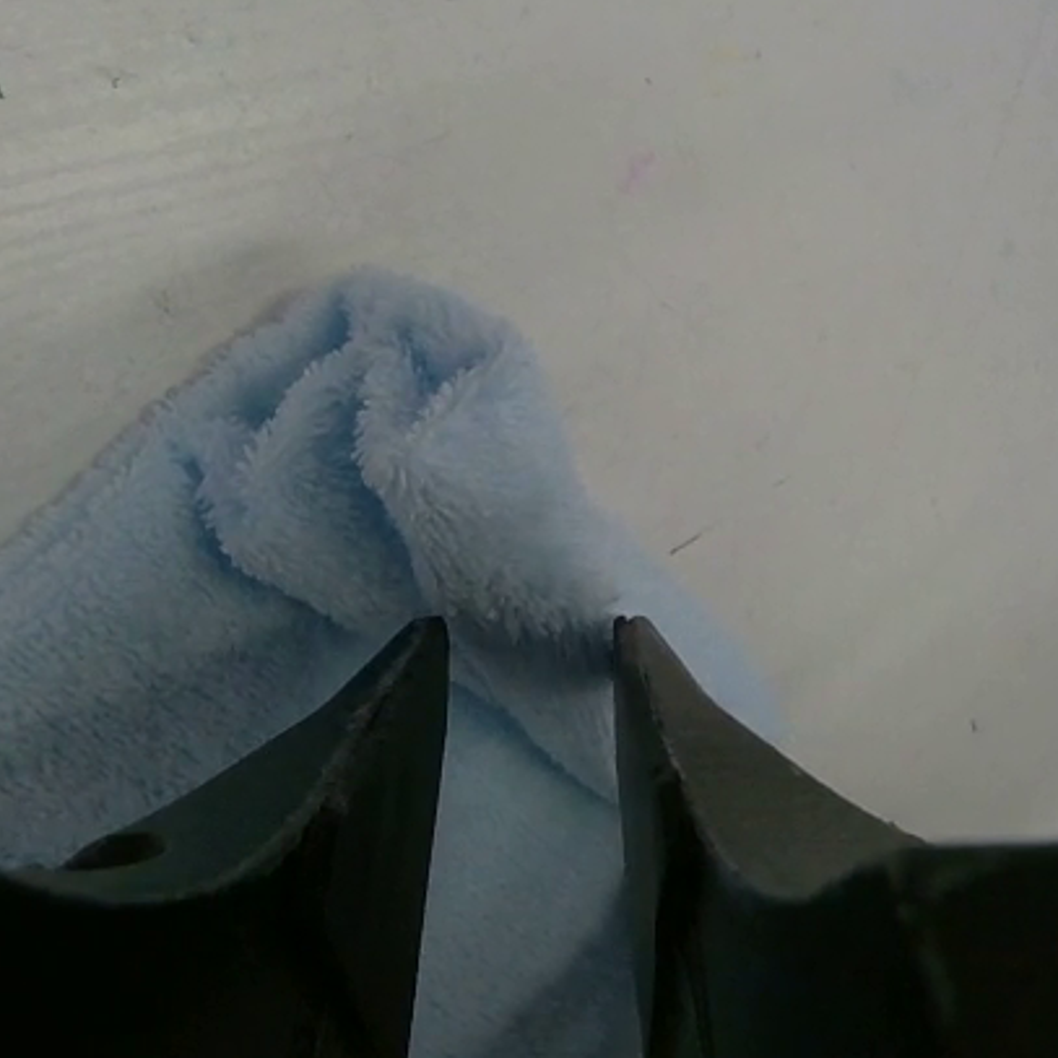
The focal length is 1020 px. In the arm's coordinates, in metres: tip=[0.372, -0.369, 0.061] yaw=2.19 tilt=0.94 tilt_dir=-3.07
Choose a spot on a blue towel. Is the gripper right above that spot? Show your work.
Blue towel: at (360, 477)
Going straight down, the gripper lands at: (468, 604)
Gap right in the picture ≈ -0.013 m
Gap up in the picture ≈ 0.020 m
Picture right, in the arm's axes = (cos(yaw), sin(yaw)) = (cos(2.19), sin(2.19)) = (-0.580, 0.814)
Picture up, in the arm's axes = (-sin(yaw), cos(yaw)) = (-0.814, -0.580)
Move = gap right × picture right + gap up × picture up = -0.013 × (-0.580, 0.814) + 0.020 × (-0.814, -0.580) = (-0.009, -0.022) m
Goal = tip + move = (0.372, -0.369) + (-0.009, -0.022) = (0.363, -0.391) m
Length of the move = √((-0.009)² + (-0.022)²) = 0.024 m
Lined up (within 0.02 m)? 0.024 ≥ 0.02, so no
